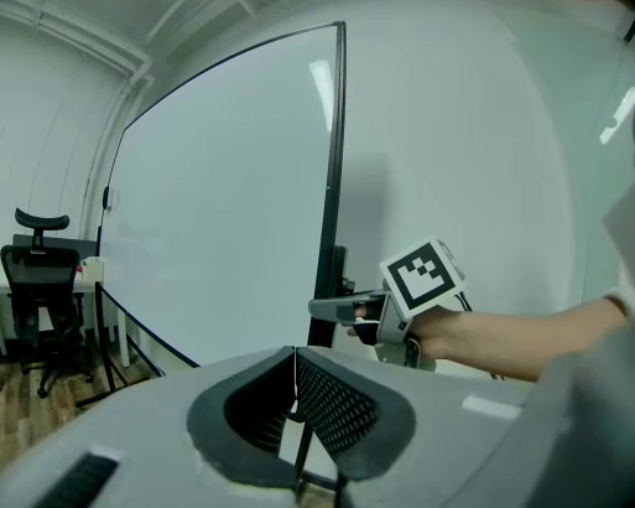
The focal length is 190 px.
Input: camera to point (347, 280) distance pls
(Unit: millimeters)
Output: Roughly 273 millimeters.
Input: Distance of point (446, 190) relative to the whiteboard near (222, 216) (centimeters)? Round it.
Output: Around 64 centimeters.
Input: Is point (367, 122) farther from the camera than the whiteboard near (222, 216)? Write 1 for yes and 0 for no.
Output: 1
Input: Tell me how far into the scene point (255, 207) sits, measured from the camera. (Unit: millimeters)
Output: Depth: 316 millimeters.
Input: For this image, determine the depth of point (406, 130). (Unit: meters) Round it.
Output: Roughly 0.57 meters from the viewpoint.
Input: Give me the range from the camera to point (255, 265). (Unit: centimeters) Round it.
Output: I'd estimate 31 centimeters.
